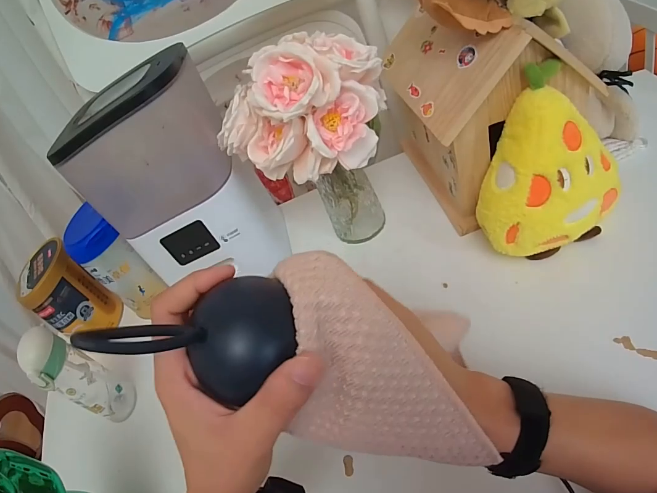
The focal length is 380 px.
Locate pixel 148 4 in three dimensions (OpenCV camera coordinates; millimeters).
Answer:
(-273, -365, 440)

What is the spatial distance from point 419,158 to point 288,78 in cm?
28.1

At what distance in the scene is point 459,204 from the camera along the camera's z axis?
1.509 ft

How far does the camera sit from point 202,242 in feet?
1.44

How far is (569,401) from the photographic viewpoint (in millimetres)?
192

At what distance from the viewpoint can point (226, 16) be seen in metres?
0.44

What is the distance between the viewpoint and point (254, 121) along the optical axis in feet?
1.20

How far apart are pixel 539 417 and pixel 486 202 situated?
0.854ft

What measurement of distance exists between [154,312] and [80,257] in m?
0.37

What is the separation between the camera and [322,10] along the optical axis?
517 mm

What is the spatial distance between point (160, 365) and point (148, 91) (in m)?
0.26

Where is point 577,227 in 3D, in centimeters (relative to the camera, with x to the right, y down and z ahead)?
(27.8, -2.4, 36.2)

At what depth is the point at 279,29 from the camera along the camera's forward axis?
0.52 meters

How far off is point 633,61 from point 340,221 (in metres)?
0.85

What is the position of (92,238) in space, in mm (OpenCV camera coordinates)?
(-317, -13, 441)

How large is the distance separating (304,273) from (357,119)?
0.22 metres

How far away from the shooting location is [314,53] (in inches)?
13.37

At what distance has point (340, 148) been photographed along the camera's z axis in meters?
0.36
